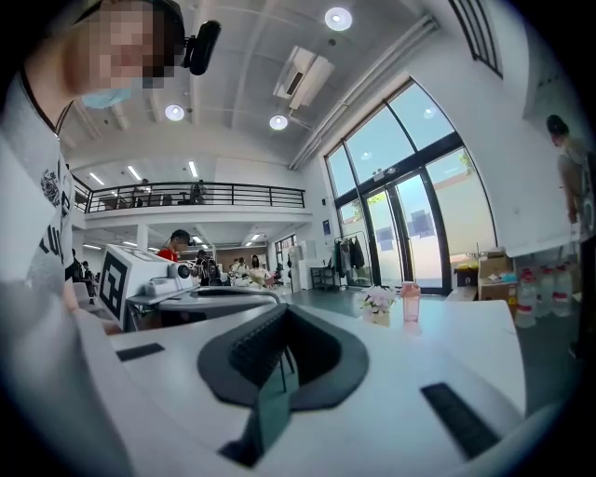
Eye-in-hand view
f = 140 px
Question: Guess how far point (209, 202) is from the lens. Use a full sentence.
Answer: Measured from the camera, point (209, 202) is 374.7 cm away.

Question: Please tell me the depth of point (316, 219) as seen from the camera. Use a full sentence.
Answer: Point (316, 219) has a depth from the camera of 464.5 cm.

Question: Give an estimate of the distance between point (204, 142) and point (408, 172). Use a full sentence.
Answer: The distance of point (204, 142) from point (408, 172) is about 540.7 cm.

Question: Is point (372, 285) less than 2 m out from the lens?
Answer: no

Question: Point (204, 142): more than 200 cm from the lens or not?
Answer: yes

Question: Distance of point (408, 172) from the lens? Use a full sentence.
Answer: Point (408, 172) appears at a camera distance of 219.9 cm.

